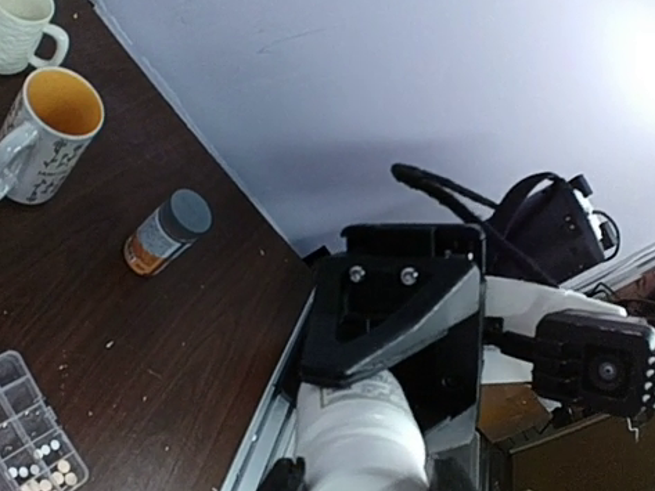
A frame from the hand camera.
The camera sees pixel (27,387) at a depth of 34.0 cm.
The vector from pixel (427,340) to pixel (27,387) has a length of 36.7 cm.
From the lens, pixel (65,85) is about 39.6 cm away.
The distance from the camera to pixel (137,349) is 45.6 cm.
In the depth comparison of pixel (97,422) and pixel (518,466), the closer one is pixel (97,422).
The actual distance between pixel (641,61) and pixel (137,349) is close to 76.7 cm.
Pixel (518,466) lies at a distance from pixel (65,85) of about 320.0 cm.
